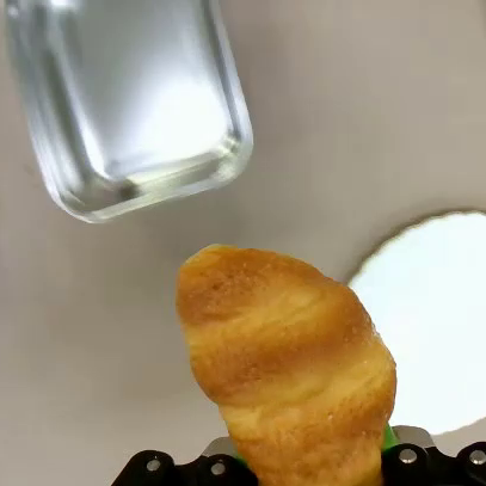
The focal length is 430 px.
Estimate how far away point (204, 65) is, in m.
0.259
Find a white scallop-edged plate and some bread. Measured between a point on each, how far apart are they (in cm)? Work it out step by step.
White scallop-edged plate: at (460, 295), depth ≈ 35.2 cm
Bread: at (293, 363), depth ≈ 10.2 cm
Offset in the image plane ≈ 14.2 cm
Depth offset = 35.2 − 10.2 = 25.0 cm
Total distance = √(offset in the image plane² + depth offset²) = √(14.2² + 25.0²) = 28.8 cm
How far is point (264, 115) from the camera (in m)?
0.284
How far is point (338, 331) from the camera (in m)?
0.105
